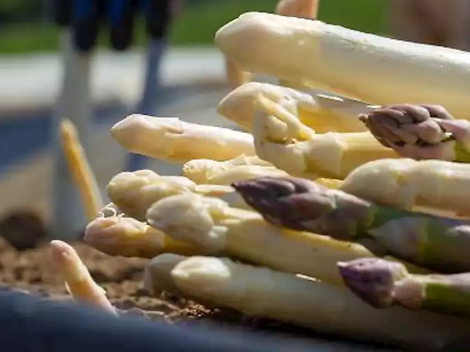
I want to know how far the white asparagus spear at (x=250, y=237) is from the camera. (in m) 0.674
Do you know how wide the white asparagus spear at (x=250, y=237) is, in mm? 20
